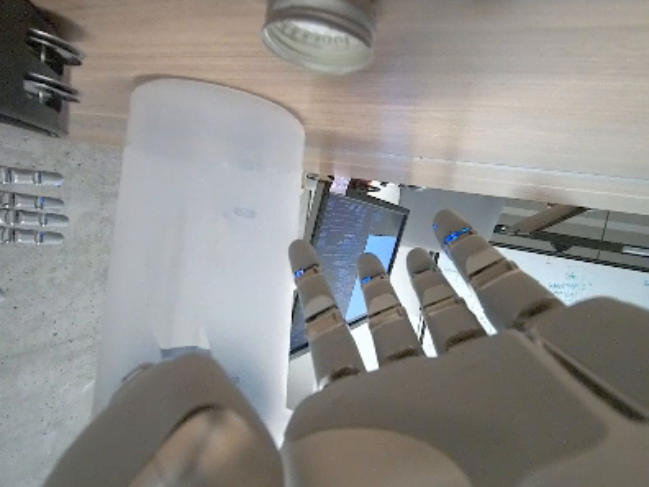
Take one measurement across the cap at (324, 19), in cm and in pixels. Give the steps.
Physical size ≈ 3.5 cm
Endpoints: (266, 9), (376, 28)
Size in pixels = sqrt((376 - 266)^2 + (28 - 9)^2) = 112 px
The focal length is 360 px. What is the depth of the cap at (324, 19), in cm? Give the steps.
Depth = focal length * physical size / size in pixels = 360 * 3.5 / 112 = 11.2 cm
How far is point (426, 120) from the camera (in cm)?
24.0
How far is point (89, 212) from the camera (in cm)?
102.5
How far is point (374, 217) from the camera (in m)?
0.988
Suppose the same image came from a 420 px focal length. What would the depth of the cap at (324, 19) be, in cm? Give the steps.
Depth = focal length * physical size / size in pixels = 420 * 3.5 / 112 = 13.1 cm
